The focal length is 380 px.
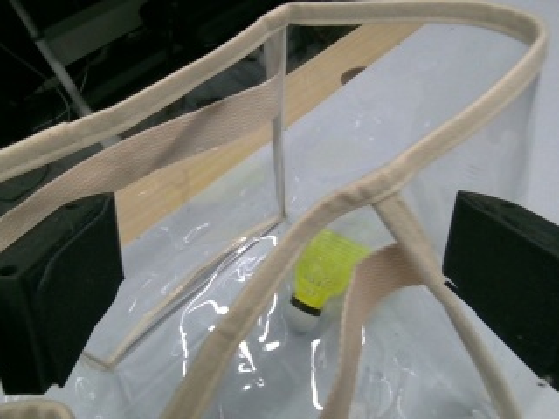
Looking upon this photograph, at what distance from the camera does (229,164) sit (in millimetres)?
409

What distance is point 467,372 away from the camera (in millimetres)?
264

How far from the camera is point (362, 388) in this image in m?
0.26

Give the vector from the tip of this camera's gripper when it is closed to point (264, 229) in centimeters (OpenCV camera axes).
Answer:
(-1.7, 1.7, 24.1)

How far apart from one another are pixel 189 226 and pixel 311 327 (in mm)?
154

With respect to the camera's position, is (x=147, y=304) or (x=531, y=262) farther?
(x=147, y=304)

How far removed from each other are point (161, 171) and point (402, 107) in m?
0.28

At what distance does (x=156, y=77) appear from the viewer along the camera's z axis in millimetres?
1695

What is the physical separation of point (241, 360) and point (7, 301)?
0.812 feet

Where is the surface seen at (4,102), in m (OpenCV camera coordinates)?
(-1.025, -0.401, 1.343)

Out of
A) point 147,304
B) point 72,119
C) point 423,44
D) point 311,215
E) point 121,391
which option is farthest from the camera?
point 72,119

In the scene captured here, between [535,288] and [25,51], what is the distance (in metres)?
1.82

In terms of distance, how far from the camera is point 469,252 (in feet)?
0.31

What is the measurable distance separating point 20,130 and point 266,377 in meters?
1.62

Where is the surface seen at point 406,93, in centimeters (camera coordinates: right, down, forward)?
(14.4, -13.3, 44.3)

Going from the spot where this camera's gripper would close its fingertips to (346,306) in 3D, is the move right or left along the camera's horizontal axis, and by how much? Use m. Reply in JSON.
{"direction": "right", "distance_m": 0.022}

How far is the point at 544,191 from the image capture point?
343 mm

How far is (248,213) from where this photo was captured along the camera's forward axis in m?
0.37

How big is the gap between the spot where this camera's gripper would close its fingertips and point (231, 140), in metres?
0.12

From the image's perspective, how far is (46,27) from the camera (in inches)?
50.24

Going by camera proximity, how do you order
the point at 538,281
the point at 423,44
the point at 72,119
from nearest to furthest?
1. the point at 538,281
2. the point at 423,44
3. the point at 72,119

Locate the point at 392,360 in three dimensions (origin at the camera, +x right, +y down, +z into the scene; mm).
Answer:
(80, 107, 273)

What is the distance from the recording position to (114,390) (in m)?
0.28

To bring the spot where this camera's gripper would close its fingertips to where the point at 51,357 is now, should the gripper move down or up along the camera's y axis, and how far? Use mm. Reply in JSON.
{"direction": "down", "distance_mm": 24}

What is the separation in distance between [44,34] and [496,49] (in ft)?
4.68

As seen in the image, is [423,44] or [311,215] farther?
[423,44]

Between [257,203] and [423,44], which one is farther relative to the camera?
[423,44]
